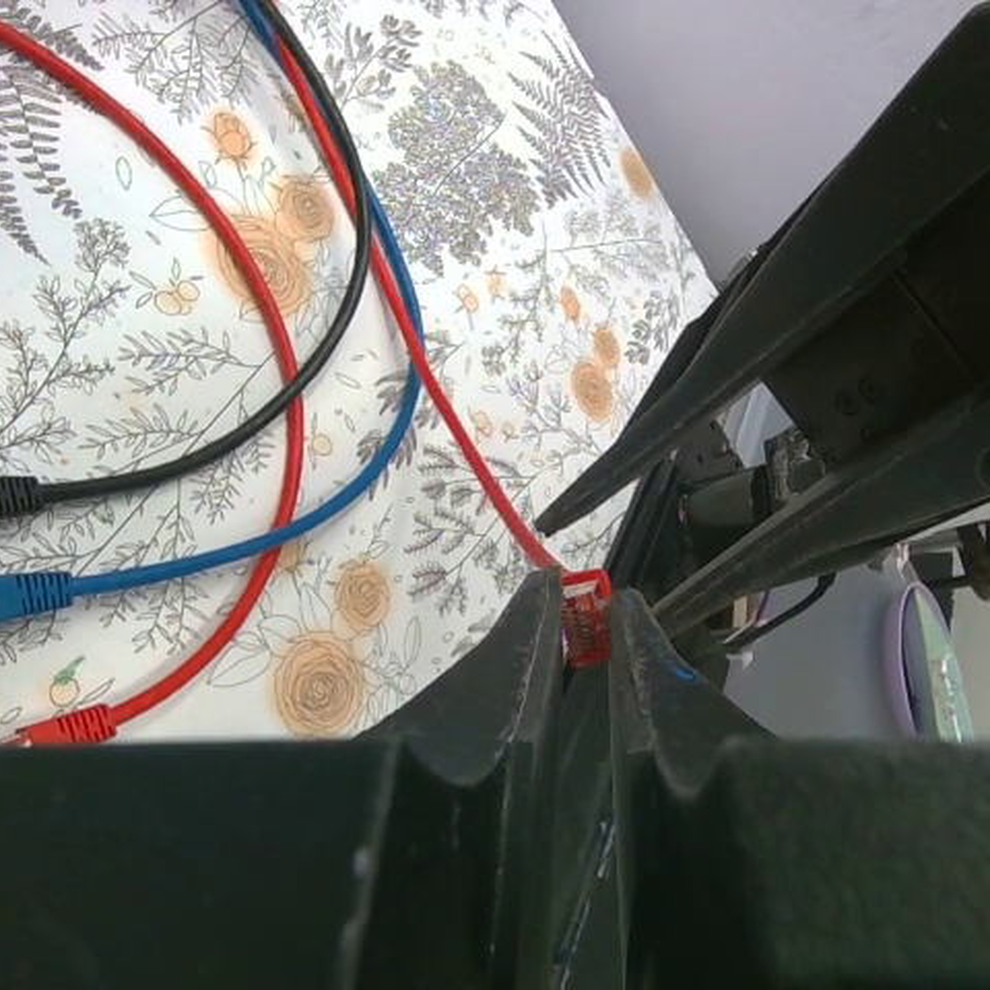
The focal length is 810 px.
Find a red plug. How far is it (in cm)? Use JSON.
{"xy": [590, 588], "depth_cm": 15.0}
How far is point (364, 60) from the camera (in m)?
0.41
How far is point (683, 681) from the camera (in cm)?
9.4
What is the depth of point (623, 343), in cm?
54.9
